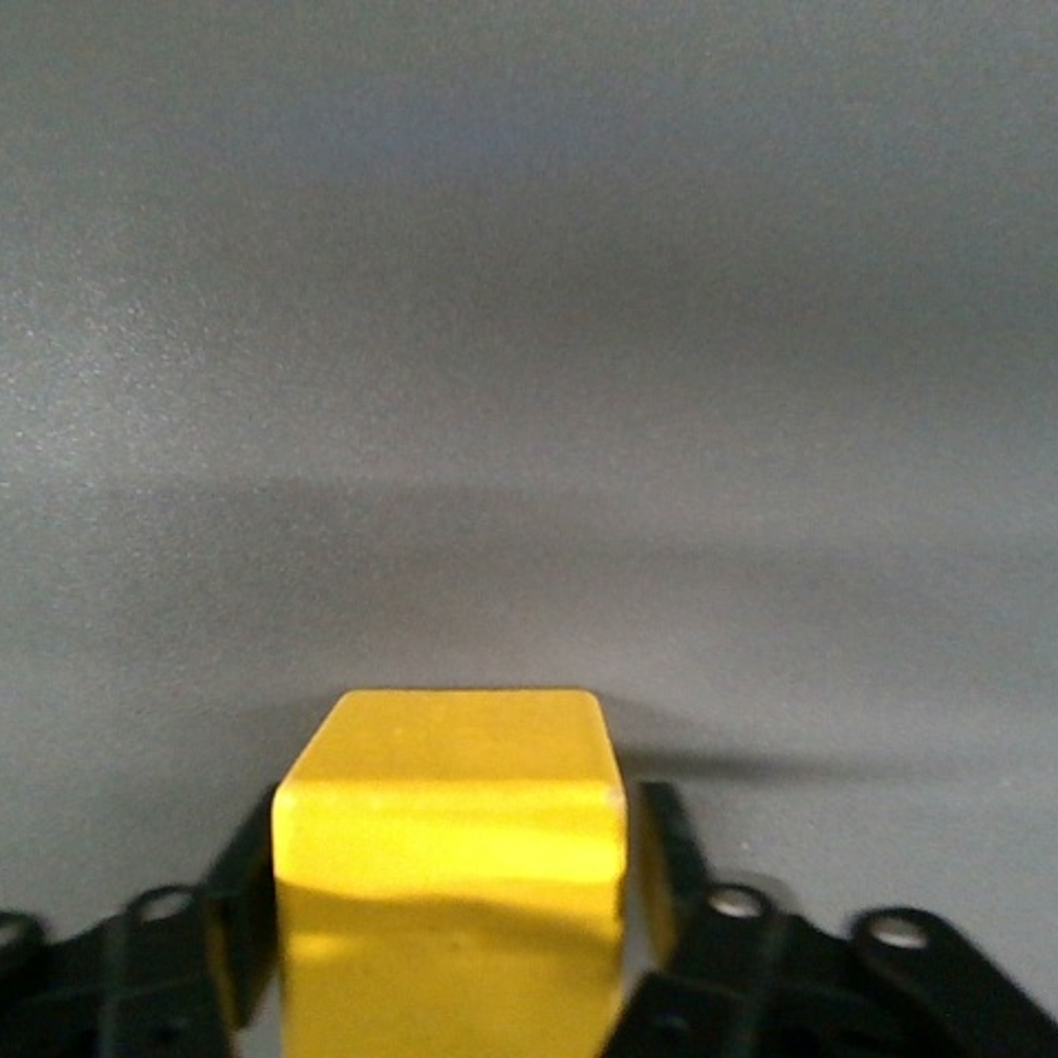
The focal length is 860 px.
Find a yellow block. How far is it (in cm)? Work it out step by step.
Pixel: (448, 832)
Edge pixels: (276, 873), (622, 873)
Span in pixels = 622 - 276 = 346 px
True span ~ 4.8 cm
Distance from the camera = focal length * true span / span in pixels = 860 * 4.8 / 346 = 11.9 cm
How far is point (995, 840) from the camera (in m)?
0.17
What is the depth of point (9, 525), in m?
0.16
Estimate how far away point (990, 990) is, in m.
0.09
